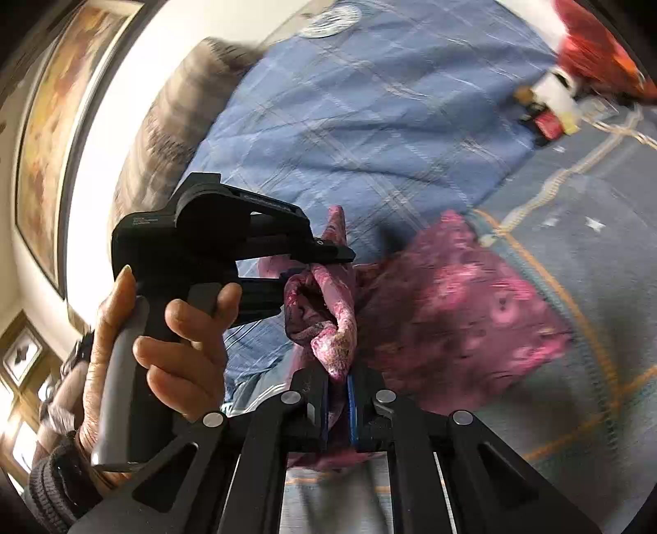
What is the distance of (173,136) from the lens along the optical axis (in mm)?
435

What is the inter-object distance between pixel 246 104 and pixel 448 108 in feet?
1.196

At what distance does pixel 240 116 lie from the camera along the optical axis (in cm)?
39.2

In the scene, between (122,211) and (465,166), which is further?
(122,211)

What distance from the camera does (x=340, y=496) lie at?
152 mm

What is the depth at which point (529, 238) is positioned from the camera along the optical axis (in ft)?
0.541

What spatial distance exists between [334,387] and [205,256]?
0.115 metres

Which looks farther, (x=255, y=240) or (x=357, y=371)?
(x=255, y=240)

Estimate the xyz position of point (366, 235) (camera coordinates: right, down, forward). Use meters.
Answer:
(0.051, -0.070, 0.376)

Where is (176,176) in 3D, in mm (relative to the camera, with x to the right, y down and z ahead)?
(-384, -258, 494)

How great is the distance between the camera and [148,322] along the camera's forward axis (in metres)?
0.105

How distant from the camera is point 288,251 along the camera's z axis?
0.576ft

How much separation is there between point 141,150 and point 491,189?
765 mm

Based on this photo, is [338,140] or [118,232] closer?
[118,232]

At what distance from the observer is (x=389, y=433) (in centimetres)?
6.7

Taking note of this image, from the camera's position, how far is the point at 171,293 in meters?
0.124

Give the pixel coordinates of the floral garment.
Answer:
(448, 312)

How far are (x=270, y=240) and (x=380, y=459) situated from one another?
0.184m
